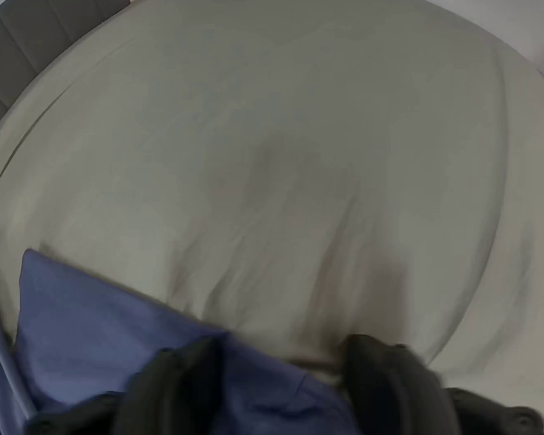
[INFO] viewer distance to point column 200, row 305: 0.102 m
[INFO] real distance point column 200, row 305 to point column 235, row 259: 0.028 m
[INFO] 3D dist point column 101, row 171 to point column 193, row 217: 0.092 m
